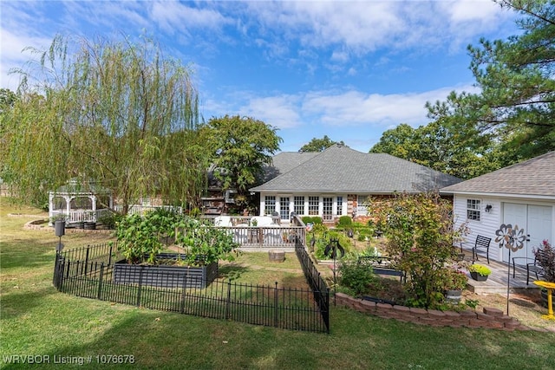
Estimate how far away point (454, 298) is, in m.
5.496
